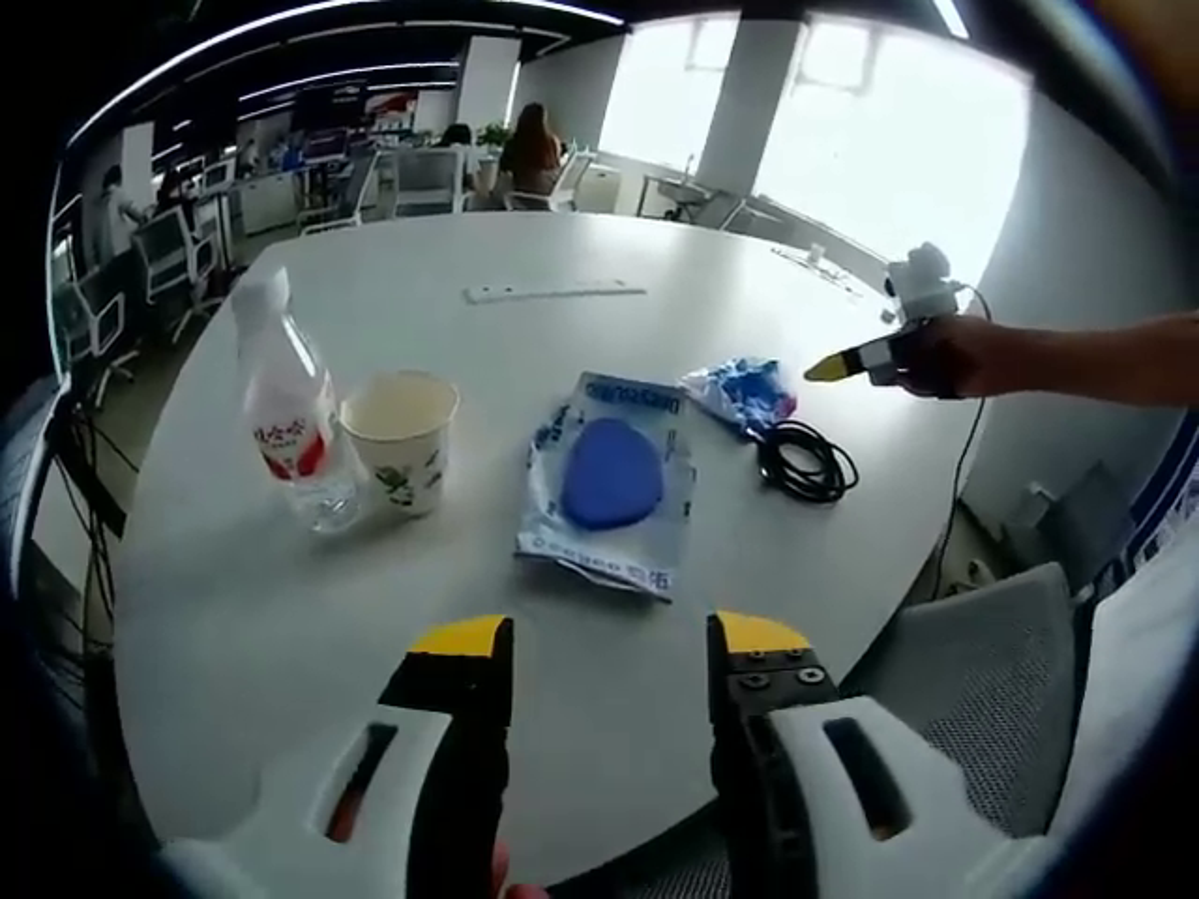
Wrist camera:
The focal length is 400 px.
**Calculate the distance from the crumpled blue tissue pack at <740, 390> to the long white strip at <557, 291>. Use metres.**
~0.309 metres

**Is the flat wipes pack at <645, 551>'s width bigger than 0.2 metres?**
No

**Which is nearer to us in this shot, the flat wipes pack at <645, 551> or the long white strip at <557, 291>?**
The flat wipes pack

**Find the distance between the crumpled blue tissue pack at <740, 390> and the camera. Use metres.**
~0.408 metres

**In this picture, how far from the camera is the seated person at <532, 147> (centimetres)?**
~191.1 centimetres

